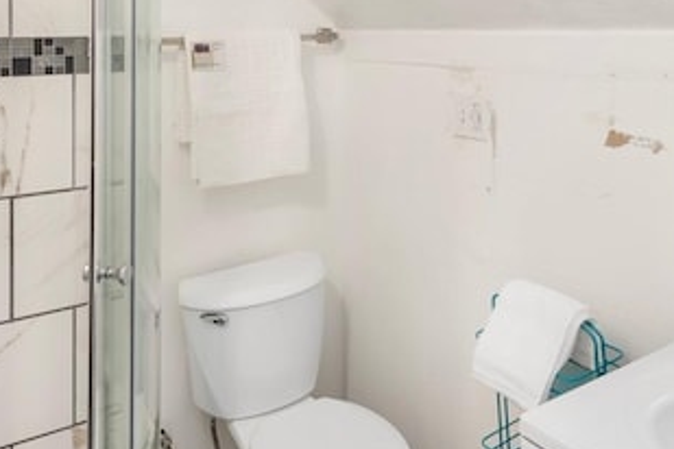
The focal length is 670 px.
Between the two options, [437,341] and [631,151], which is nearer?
[631,151]

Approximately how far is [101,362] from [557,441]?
2.54ft

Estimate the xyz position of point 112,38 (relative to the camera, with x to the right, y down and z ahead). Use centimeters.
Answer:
(-38, -32, 112)

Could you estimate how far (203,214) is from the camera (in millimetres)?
1945

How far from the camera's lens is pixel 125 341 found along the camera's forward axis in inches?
48.4

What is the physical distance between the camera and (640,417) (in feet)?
3.59

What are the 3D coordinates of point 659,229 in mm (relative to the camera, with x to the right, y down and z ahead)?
(654, 7, 1360)

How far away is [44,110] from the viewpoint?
5.07ft

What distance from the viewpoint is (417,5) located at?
5.63 feet

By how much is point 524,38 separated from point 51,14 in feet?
3.61

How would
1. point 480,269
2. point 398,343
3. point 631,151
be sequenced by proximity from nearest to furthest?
1. point 631,151
2. point 480,269
3. point 398,343

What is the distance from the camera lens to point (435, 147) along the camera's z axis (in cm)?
185

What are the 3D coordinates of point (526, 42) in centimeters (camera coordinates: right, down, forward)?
(45, -43, 154)

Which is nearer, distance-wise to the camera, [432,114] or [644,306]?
[644,306]

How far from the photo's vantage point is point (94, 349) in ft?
3.92

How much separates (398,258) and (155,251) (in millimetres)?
856

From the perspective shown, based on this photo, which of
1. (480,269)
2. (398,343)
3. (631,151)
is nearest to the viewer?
(631,151)

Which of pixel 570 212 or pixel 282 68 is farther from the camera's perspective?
pixel 282 68

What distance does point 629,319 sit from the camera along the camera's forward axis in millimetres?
1440

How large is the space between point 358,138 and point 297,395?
0.80 meters

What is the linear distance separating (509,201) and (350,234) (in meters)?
0.69

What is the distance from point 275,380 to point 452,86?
927 mm

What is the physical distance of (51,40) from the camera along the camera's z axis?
5.00 ft
